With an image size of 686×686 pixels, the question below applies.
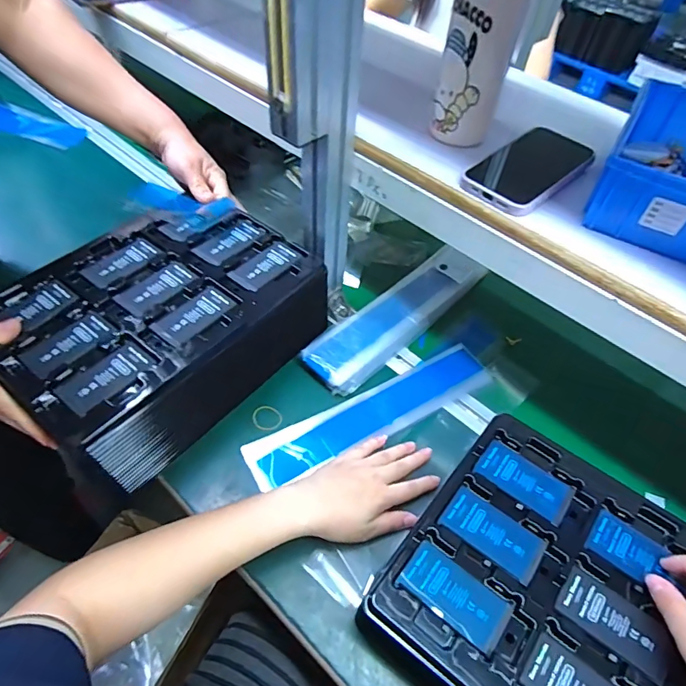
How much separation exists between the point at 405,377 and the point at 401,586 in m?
0.290

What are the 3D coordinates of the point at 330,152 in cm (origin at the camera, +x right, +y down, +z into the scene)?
(-1.2, -18.9, 48.6)

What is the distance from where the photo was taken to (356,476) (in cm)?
45.4

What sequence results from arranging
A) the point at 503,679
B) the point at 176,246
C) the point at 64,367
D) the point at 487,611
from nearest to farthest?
the point at 503,679 → the point at 487,611 → the point at 64,367 → the point at 176,246

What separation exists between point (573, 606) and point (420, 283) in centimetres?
44.3

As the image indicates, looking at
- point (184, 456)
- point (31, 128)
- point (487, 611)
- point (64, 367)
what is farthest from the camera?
point (31, 128)

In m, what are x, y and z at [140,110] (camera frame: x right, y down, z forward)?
(-0.252, -0.284, 0.606)

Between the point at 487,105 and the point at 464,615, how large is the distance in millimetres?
470

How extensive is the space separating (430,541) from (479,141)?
1.341 ft

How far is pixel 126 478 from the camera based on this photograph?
452 millimetres

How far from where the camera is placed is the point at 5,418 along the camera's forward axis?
1.476 feet

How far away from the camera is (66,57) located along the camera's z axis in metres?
0.585

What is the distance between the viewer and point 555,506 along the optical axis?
391mm

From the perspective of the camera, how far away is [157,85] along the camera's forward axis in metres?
0.911

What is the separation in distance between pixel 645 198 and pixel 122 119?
0.585 meters

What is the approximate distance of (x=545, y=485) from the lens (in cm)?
40.3

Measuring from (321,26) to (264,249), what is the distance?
0.772ft

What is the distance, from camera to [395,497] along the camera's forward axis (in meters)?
0.461

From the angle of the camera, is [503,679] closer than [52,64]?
Yes

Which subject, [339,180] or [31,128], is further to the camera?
[31,128]

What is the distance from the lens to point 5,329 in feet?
1.517

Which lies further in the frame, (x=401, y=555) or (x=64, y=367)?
(x=64, y=367)

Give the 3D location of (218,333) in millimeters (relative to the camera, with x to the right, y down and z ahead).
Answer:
(-131, -8, 485)
